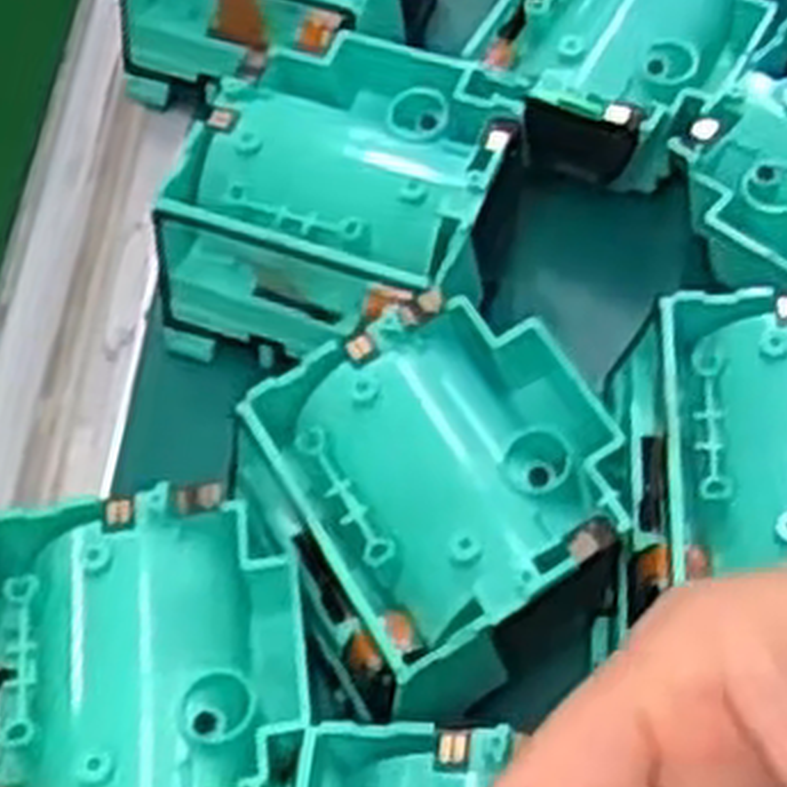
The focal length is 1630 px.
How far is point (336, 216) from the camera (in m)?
0.38
